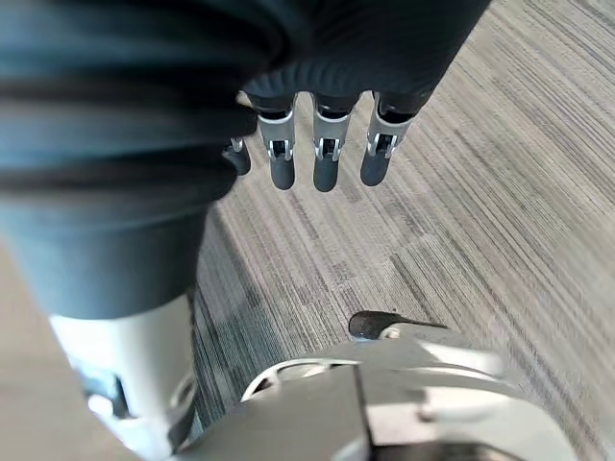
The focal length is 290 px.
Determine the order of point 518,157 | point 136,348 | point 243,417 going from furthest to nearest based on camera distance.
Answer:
point 518,157, point 243,417, point 136,348

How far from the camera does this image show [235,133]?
0.207ft

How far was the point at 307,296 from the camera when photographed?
63.3cm

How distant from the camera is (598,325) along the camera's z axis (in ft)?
1.646

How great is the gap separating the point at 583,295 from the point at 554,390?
0.177 m

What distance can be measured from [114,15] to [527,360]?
689 mm

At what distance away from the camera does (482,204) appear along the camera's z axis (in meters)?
0.598

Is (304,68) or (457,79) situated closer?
(304,68)

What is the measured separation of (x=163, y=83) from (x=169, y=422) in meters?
0.083

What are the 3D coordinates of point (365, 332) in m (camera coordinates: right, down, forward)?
(0.127, 0.176, 0.559)

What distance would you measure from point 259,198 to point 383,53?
669 millimetres

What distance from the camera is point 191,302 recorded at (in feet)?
0.254

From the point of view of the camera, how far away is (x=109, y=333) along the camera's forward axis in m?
0.065

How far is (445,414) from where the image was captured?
0.120m

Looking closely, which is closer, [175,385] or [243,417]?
[175,385]

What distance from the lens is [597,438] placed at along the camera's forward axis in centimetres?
46.6

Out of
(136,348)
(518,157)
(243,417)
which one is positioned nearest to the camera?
(136,348)

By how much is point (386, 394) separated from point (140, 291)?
10.8cm

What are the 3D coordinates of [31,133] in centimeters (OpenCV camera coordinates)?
(-4.4, -1.8, 4.7)

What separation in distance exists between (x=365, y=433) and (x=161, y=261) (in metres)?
0.096

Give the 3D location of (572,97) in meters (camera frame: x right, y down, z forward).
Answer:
(0.595, -0.316, 0.622)

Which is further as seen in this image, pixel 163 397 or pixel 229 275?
pixel 229 275

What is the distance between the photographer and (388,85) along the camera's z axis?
0.085 m
